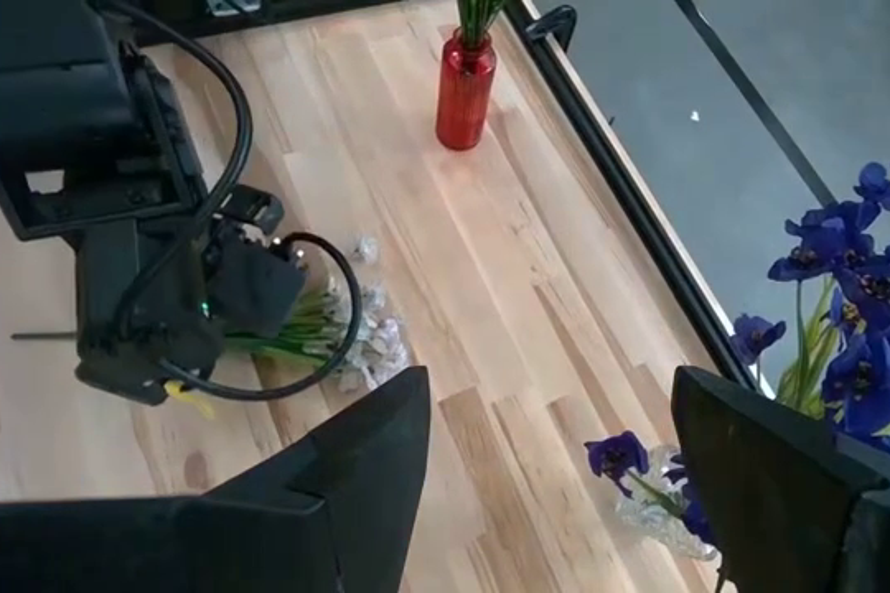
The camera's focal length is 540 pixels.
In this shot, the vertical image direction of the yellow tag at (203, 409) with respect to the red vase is down.
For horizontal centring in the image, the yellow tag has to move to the right.
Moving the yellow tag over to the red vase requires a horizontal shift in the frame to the right.
